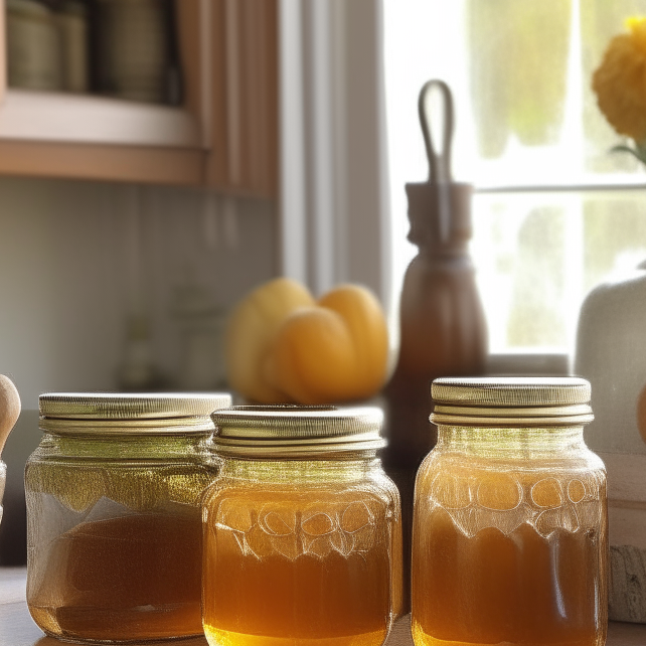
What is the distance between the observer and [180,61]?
164 cm

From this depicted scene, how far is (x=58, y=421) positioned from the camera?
0.85 meters

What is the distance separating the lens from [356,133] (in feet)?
5.42

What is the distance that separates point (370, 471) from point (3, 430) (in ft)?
1.13

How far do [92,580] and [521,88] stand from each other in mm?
849

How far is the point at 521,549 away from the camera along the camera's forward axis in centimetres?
72

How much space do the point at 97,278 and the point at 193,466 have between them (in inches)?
39.7

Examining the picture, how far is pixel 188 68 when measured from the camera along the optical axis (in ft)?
5.34

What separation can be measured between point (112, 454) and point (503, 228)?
0.75 m

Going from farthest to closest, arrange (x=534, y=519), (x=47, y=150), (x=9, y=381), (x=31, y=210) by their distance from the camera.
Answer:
(x=31, y=210)
(x=47, y=150)
(x=9, y=381)
(x=534, y=519)

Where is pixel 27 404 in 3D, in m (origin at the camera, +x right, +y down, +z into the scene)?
(-0.36, 0.10, 1.69)

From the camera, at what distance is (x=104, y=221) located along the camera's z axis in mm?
1835

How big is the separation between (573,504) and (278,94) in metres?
1.02

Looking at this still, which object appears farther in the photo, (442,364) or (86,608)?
(442,364)

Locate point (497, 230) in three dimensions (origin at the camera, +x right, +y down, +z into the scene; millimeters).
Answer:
(192, -101, 1498)

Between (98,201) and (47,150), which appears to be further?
(98,201)

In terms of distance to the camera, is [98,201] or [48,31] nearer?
[48,31]

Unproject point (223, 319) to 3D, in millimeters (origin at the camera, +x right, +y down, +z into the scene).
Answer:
(-131, -5, 1819)

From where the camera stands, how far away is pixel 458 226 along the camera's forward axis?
41.1 inches

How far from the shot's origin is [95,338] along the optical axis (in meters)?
1.83

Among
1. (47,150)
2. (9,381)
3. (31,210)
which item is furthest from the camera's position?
(31,210)

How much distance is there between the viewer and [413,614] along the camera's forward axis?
765 millimetres

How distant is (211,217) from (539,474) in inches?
44.4
